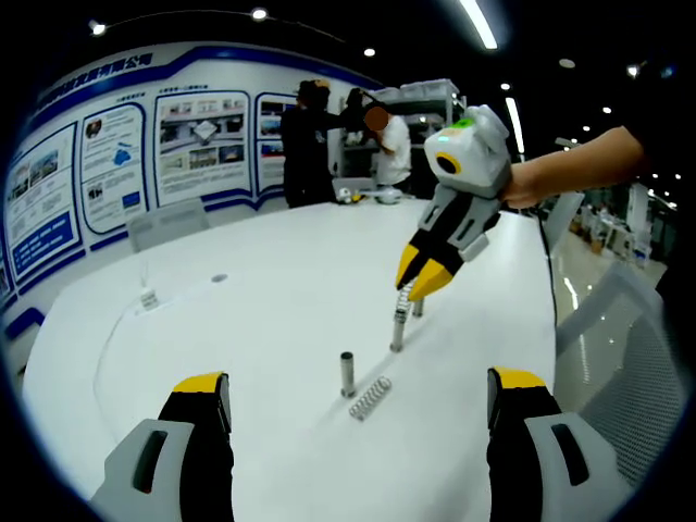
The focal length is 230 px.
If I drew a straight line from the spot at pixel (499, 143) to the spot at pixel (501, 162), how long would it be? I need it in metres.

0.02

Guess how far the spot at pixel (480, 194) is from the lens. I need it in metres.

0.19

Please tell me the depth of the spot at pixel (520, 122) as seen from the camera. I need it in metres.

3.03

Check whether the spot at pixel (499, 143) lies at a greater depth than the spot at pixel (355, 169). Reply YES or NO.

NO.

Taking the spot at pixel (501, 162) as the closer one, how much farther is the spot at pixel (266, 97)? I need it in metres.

1.59

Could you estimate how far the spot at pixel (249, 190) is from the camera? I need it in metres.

2.03

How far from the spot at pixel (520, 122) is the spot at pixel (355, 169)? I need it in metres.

3.64

